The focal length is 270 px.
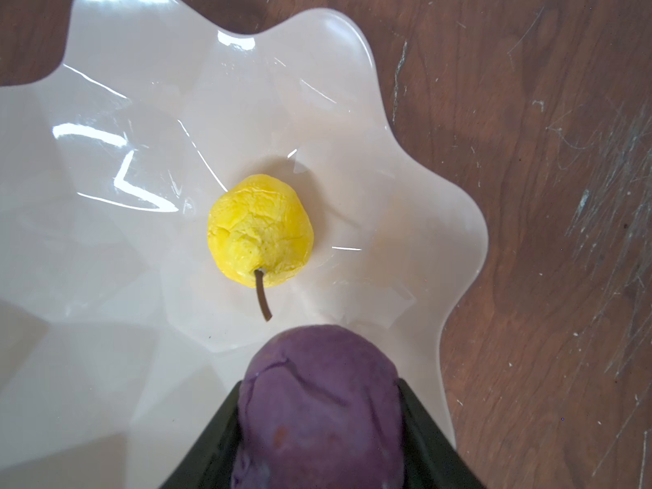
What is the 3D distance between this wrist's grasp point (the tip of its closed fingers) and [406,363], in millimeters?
59

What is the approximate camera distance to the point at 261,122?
0.146 metres

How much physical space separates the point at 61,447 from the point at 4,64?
0.734 ft

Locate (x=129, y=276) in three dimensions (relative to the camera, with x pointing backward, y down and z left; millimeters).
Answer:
(-163, 18, 118)

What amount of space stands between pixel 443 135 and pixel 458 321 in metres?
0.116

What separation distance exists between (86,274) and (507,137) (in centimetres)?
27.4

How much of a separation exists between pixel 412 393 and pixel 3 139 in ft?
0.649

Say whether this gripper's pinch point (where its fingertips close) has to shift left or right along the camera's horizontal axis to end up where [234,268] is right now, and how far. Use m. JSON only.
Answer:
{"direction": "left", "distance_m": 0.038}

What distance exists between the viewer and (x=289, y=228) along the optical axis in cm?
12.9

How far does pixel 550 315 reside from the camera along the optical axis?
18.5 cm

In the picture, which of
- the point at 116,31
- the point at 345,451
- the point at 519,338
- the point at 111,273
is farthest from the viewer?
the point at 519,338

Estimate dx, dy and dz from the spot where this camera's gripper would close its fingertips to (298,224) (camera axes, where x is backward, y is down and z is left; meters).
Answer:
(-0.037, -0.058, 0.010)

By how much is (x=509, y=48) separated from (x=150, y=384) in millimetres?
303

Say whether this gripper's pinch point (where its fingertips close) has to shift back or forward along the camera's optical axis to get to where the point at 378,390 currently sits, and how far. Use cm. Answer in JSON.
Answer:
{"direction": "back", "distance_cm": 1.9}

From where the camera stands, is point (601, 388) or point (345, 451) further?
point (601, 388)

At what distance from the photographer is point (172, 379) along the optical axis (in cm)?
16.2

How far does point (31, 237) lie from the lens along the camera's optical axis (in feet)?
0.455

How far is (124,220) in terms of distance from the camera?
160 millimetres

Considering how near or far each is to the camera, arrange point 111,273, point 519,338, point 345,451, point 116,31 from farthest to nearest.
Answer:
1. point 519,338
2. point 111,273
3. point 116,31
4. point 345,451

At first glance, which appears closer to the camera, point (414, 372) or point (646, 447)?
point (414, 372)

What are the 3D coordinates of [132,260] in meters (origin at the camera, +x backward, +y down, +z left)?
(-0.163, 0.009, 0.117)

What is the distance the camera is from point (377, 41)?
0.597 feet

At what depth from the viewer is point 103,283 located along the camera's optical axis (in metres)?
0.158

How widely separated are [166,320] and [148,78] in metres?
0.125

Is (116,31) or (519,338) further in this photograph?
(519,338)

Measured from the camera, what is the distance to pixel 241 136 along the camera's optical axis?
0.150m

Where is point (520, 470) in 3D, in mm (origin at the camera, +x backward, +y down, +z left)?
(-183, 137, -125)
